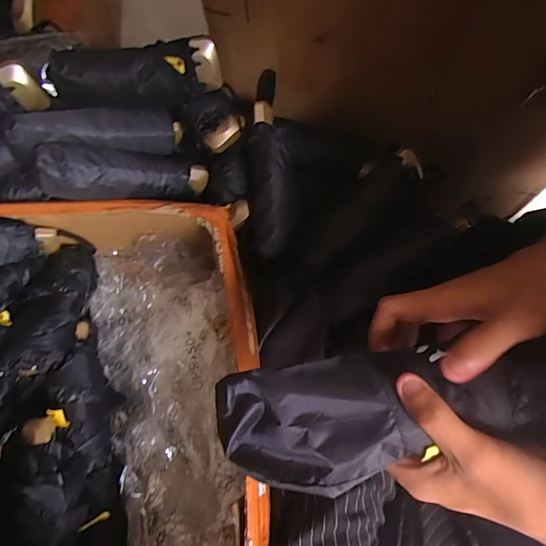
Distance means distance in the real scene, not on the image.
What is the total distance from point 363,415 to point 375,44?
1.076 ft

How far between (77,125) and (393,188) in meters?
0.332

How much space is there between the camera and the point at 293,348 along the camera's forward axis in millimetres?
442

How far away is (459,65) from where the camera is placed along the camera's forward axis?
364 millimetres

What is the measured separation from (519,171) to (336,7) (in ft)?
0.941

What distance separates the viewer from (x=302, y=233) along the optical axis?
0.432 metres

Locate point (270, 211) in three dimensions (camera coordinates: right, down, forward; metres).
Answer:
(-0.003, -0.067, 0.440)

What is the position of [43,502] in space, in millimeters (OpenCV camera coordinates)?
(-217, 217, 382)

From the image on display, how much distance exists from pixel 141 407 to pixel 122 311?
0.449 ft

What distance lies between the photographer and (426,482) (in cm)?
23.9

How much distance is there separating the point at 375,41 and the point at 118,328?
17.97 inches

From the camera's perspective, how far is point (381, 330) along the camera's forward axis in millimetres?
290

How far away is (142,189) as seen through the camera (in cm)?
43.2

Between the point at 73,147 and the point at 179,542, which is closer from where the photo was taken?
the point at 73,147

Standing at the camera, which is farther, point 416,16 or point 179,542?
point 179,542

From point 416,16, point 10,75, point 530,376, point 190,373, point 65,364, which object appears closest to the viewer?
point 530,376

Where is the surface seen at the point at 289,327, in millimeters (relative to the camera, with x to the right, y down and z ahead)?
(18, 61, 448)

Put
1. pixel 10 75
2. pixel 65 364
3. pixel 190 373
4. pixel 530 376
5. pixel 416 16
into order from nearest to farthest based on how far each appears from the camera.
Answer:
pixel 530 376 < pixel 416 16 < pixel 10 75 < pixel 65 364 < pixel 190 373

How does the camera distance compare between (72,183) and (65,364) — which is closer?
(72,183)

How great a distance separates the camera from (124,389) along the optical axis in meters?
0.525

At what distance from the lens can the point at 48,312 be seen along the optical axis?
17.55 inches

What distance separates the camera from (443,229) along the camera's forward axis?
1.358ft

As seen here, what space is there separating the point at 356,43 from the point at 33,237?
15.81 inches
